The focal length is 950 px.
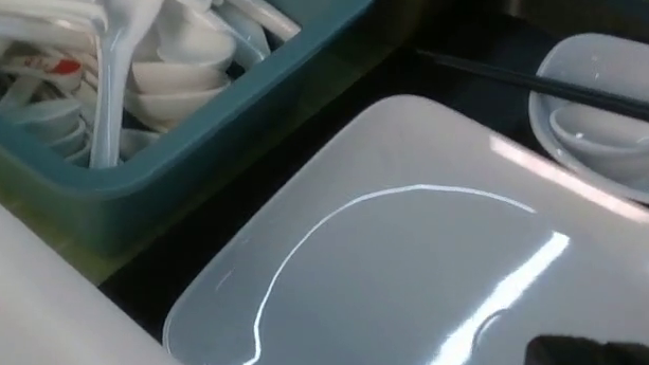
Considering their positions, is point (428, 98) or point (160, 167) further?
point (428, 98)

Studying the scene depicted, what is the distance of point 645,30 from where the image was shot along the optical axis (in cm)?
62.7

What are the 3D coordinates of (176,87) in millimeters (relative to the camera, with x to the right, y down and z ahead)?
(-77, -49, 490)

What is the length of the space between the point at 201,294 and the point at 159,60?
129mm

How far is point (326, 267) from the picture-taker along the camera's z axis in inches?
19.38

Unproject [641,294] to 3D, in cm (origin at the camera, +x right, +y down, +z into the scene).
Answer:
(15.9, 5.7, 50.4)

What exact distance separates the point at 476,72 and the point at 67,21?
240 mm

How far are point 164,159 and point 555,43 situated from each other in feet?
1.094

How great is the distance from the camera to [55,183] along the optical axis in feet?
1.309

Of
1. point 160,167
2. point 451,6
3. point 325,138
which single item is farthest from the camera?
point 451,6

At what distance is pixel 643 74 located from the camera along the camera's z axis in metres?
0.603

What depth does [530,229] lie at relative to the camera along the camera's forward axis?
0.527 metres

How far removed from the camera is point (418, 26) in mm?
609

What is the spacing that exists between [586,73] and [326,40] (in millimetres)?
188

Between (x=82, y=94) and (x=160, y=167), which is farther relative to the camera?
(x=82, y=94)

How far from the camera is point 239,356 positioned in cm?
45.3

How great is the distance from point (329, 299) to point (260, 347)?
4.5 cm

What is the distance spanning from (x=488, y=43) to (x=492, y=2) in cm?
3.5

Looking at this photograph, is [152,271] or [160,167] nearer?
[160,167]

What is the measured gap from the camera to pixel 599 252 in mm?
521

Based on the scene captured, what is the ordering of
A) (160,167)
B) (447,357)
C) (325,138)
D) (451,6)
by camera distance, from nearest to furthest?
(160,167)
(447,357)
(325,138)
(451,6)

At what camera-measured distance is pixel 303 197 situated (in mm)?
506

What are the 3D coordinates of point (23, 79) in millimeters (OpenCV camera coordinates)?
(-169, -58, 525)
